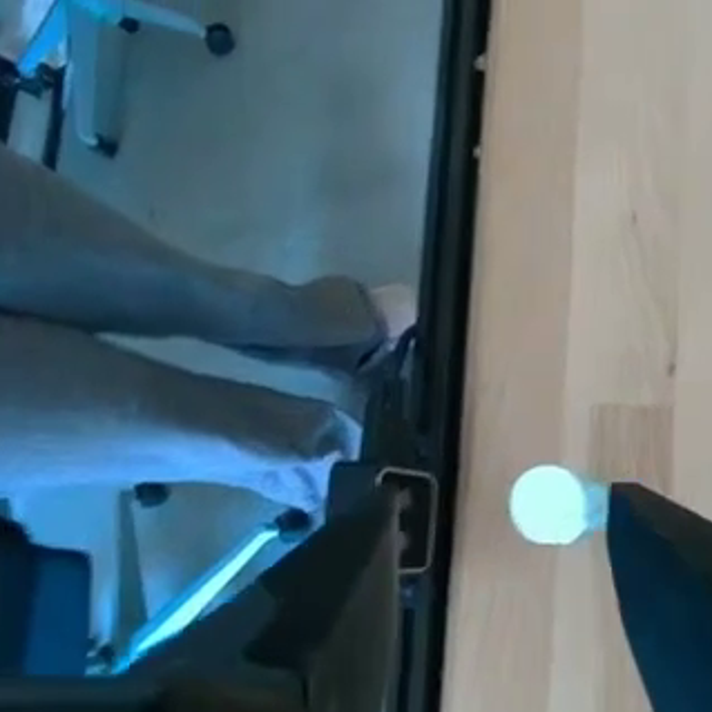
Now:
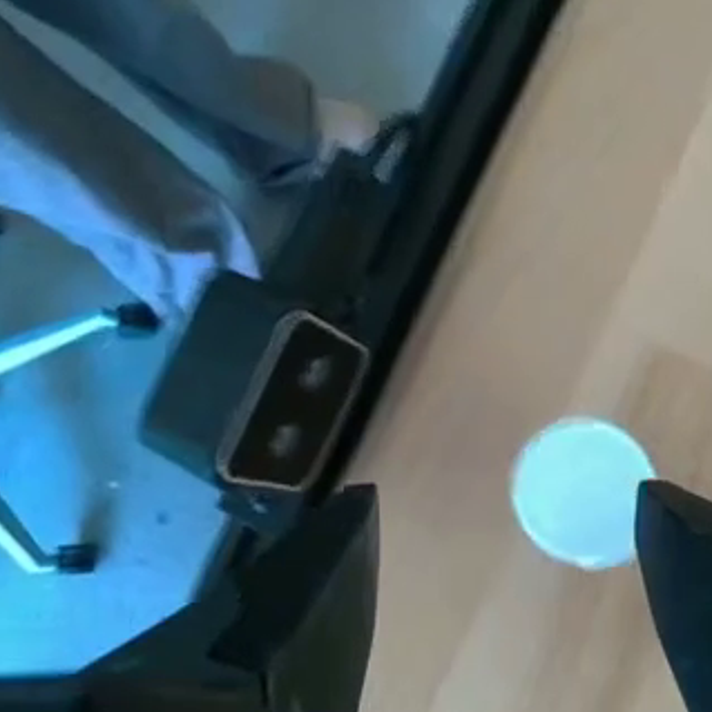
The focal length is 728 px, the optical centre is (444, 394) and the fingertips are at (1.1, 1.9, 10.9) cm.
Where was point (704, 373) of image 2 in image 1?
[629, 410]
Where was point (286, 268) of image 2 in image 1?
[372, 448]
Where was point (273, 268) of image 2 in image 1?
[363, 450]
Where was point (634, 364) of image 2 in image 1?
[590, 419]
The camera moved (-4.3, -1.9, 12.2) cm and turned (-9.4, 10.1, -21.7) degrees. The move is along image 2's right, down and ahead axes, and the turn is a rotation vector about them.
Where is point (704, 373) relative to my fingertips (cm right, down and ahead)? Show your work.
Same point in image 1: (629, 410)
Lens distortion: small
With the camera's turn undone = (629, 410) rotated by (9.4, -10.1, 21.7) degrees = (504, 336)
Disparity in x = 504 − 704 = -200 px
Pixels from centre = 504 − 444 = 60 px
Depth = (focal length × move right − pixels from centre × move ahead) ÷ disparity = (728 × (-4.3) − 60 × 12.2) ÷ (-200) = (-3130.4 − 732) ÷ (-200) = -3862.4 ÷ (-200) = 19.3 cm
Right of the camera = (x − centre x) × depth ÷ focal length = (704 − 444) × 19.3 ÷ 728 = 6.9 cm
Down from the camera = (y − centre y) × depth ÷ focal length = (373 − 394) × 19.3 ÷ 728 = -0.6 cm
From the fingertips = (right, down, depth) − fingertips = (6.9, -0.6, 19.3) − (1.1, 1.9, 10.9) = (5.8, -2.5, 8.4) cm
Between the fingers? no
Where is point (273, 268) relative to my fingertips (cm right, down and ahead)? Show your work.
Same point in image 1: (363, 450)
Lens distortion: small
With the camera's turn undone = (363, 450) rotated by (9.4, -10.1, 21.7) degrees = (238, 272)
Disparity in x = 238 − 273 = -35 px
Pixels from centre = 238 − 444 = -206 px
Depth = (focal length × move right − pixels from centre × move ahead) ÷ disparity = (728 × (-4.3) − (-206) × 12.2) ÷ (-35) = (-3130.4 − (-2513.2)) ÷ (-35) = -617.2 ÷ (-35) = 17.6 cm
Right of the camera = (x − centre x) × depth ÷ focal length = (273 − 444) × 17.6 ÷ 728 = -4.1 cm
Down from the camera = (y − centre y) × depth ÷ focal length = (268 − 394) × 17.6 ÷ 728 = -3.0 cm
From the fingertips = (right, down, depth) − fingertips = (-4.1, -3.0, 17.6) − (1.1, 1.9, 10.9) = (-5.2, -4.9, 6.7) cm
Between the fingers? no
